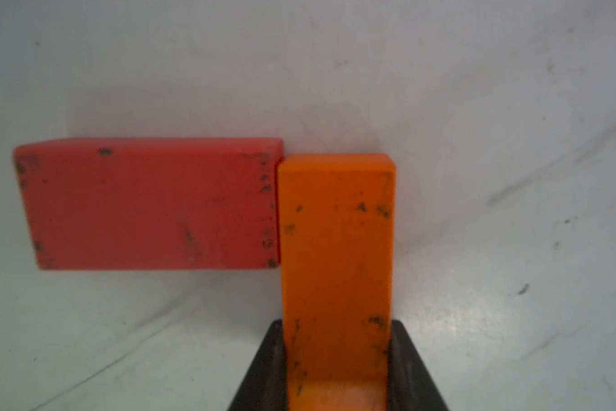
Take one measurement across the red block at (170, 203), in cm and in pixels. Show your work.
Real size ≈ 5.9 cm
Opposite edges: (23, 204), (277, 203)
Size in the image = √((277 − 23)² + (204 − 203)²) = 254 px
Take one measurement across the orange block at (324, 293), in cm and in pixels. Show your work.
Real size ≈ 2.7 cm
Opposite edges: (282, 293), (392, 293)
Size in the image = 392 − 282 = 110 px
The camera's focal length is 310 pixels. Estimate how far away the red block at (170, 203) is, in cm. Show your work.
Distance from the camera = focal length × real size / size in the image = 310 × 5.9 / 254 = 7.2 cm
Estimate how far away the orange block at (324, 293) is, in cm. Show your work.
Distance from the camera = focal length × real size / size in the image = 310 × 2.7 / 110 = 7.6 cm
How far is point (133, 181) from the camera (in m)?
0.071
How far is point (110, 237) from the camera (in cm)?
7.4
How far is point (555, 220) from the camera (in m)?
0.088
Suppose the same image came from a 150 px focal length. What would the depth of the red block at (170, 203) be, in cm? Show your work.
Distance from the camera = focal length × real size / size in the image = 150 × 5.9 / 254 = 3.5 cm
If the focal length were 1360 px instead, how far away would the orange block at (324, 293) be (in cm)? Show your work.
Distance from the camera = focal length × real size / size in the image = 1360 × 2.7 / 110 = 33.4 cm
